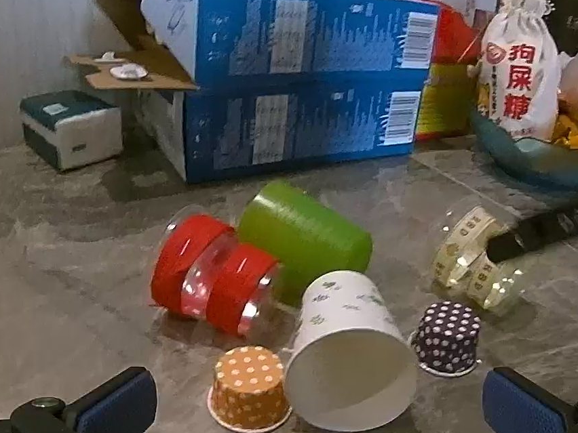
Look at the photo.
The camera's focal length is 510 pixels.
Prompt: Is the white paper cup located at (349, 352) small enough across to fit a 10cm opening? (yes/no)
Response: Yes.

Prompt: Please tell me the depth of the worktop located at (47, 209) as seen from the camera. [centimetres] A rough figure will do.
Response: 45cm.

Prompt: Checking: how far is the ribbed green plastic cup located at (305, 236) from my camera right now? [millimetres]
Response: 341mm.

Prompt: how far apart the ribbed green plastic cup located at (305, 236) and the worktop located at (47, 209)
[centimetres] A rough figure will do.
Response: 28cm.

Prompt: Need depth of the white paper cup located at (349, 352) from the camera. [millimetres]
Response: 247mm.

